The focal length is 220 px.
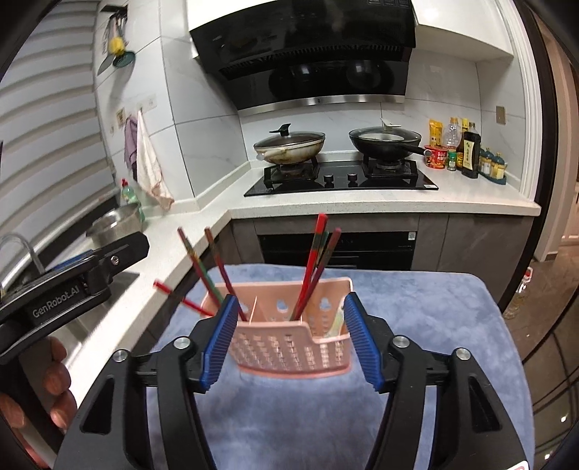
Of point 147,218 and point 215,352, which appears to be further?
point 147,218

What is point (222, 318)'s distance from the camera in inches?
3.89

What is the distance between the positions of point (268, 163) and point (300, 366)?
1172 mm

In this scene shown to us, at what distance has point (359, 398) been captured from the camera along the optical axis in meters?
0.25

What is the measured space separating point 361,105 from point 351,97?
0.10 metres

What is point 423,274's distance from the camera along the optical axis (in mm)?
439

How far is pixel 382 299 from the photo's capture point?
40.1cm

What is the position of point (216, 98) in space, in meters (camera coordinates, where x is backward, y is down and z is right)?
(-0.891, -0.712, -0.365)

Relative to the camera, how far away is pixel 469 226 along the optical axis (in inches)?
25.19

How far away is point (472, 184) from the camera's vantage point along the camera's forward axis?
28.26 inches

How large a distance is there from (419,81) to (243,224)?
1181mm

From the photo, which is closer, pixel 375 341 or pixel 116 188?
pixel 375 341

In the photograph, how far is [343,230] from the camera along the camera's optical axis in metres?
0.77

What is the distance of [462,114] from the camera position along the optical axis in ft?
2.74

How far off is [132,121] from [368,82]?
41.92 inches

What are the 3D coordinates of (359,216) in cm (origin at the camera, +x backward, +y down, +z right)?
(-72.6, -8.9, 23.2)

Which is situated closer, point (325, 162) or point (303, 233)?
point (303, 233)
